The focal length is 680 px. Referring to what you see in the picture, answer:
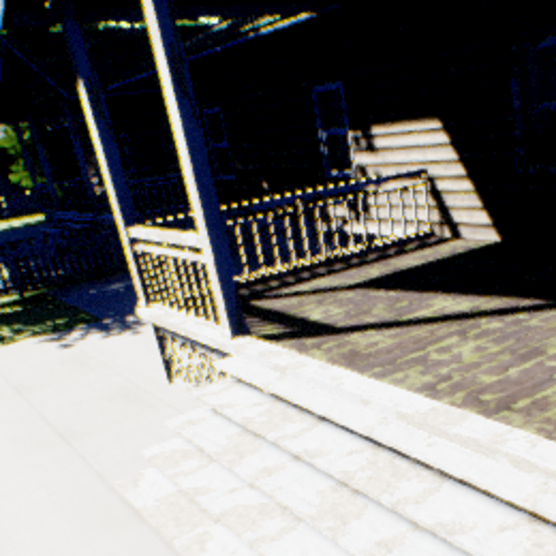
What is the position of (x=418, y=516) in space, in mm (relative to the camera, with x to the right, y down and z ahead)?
(816, 1403, 3779)

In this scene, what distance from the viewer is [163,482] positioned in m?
6.29

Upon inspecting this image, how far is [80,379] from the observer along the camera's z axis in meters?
10.6

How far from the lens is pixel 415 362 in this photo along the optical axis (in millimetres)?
5792

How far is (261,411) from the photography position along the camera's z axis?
5.91 meters

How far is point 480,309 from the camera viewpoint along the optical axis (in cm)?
703

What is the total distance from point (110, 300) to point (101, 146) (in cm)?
759

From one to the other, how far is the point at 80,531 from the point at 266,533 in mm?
2168

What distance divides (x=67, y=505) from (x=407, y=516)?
13.0ft

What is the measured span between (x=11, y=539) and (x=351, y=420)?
3.38 meters

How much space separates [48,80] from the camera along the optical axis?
23262mm

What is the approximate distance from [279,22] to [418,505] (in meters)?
9.68

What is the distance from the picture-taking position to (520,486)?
11.5 feet

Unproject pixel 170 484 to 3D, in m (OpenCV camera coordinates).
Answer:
(-0.97, 1.90, 6.22)

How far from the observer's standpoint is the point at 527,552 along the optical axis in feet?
10.5

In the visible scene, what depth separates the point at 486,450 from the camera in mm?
3913

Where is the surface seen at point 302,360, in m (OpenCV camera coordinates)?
(0.24, 0.76, 6.15)
